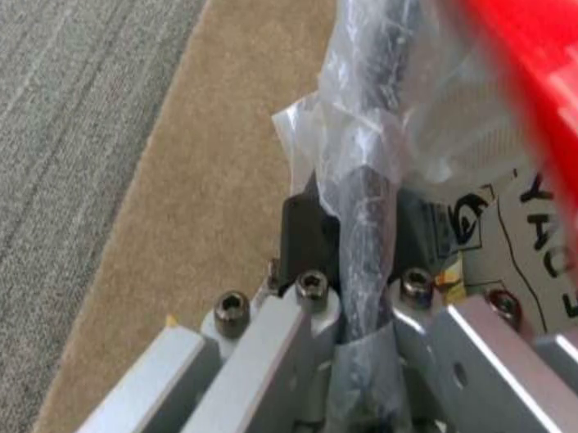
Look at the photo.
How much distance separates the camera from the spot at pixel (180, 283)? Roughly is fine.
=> Approximately 0.46 meters.
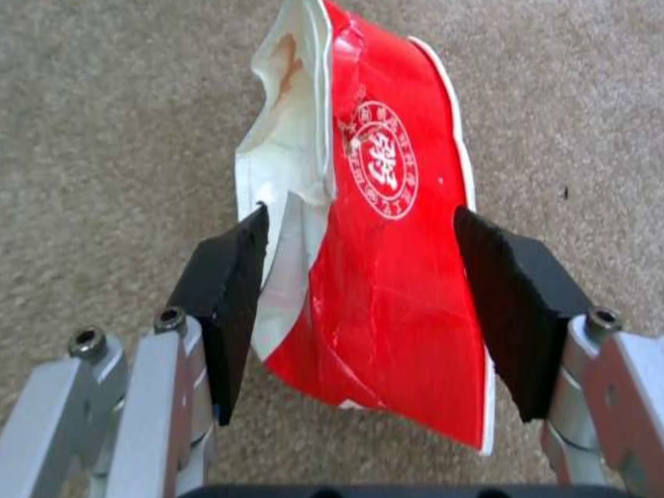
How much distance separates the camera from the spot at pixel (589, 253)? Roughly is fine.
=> Approximately 0.20 meters.
